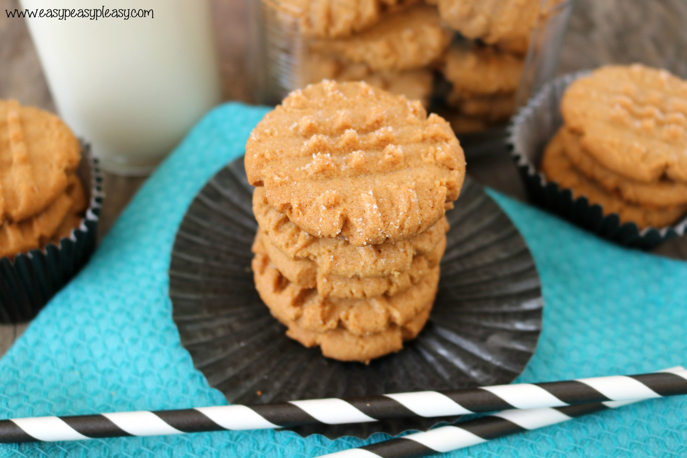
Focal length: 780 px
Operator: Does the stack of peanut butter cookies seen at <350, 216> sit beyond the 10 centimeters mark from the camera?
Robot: Yes.
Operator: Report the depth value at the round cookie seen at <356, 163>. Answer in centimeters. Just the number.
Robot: 19.3
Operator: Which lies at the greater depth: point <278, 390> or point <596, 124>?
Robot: point <596, 124>
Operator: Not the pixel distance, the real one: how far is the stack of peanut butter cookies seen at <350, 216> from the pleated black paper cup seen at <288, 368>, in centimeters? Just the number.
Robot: 5.5
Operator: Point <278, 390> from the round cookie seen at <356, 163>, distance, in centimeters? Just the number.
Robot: 6.5
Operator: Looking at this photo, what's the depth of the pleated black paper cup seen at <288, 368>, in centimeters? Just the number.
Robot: 21.6
